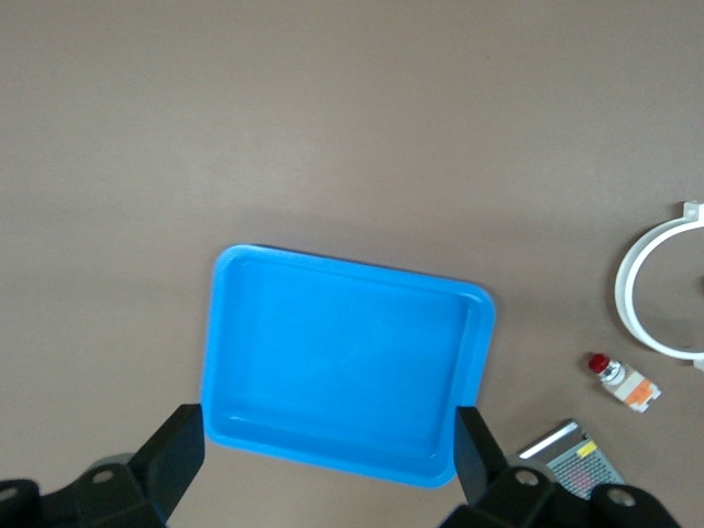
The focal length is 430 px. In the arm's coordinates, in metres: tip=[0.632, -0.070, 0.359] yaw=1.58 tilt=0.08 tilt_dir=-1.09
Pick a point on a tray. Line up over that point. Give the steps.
Tray: pixel (347, 363)
Going straight down, the gripper lands at: (368, 283)
Gap right in the image ≈ -0.028 m
Gap up in the image ≈ -0.105 m
Image right, in the arm's axes = (cos(yaw), sin(yaw)) = (cos(1.58), sin(1.58)) = (-0.009, 1.000)
Image up, in the arm's axes = (-sin(yaw), cos(yaw)) = (-1.000, -0.009)
Move = gap right * image right + gap up * image up = -0.028 * (-0.009, 1.000) + (-0.105) * (-1.000, -0.009) = (0.105, -0.027) m
Target = tip + move = (0.632, -0.070) + (0.105, -0.027) = (0.737, -0.097) m
Distance to move = sqrt(0.105^2 + (-0.027)^2) = 0.108 m
Lined up to begin with (within 0.02 m)? 0.108 >= 0.02, so no
